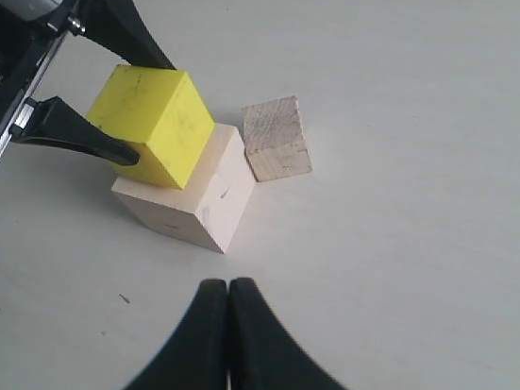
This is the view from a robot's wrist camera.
the yellow cube @ (151, 108) offset from gripper (L/R): 1.8 inches left.
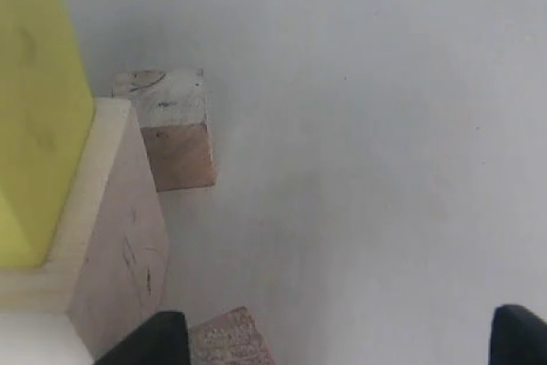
the yellow cube offset from gripper (L/R): 2.8 inches left.
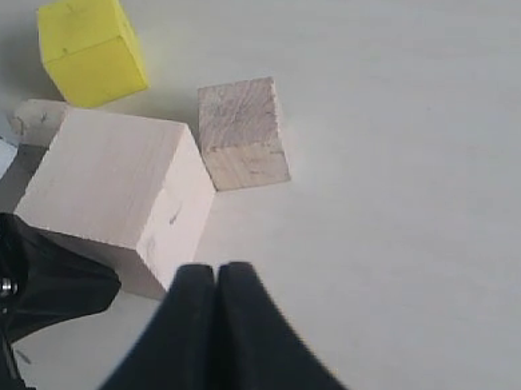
the yellow cube @ (86, 35) offset from gripper (L/R): 3.3 inches left.
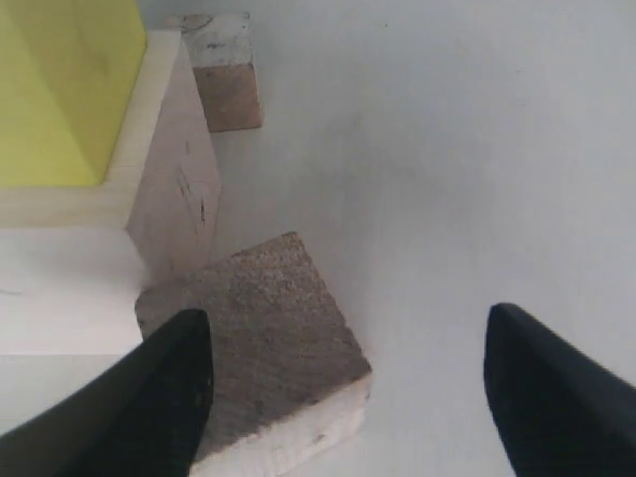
the yellow cube offset from gripper (L/R): 2.4 inches left.
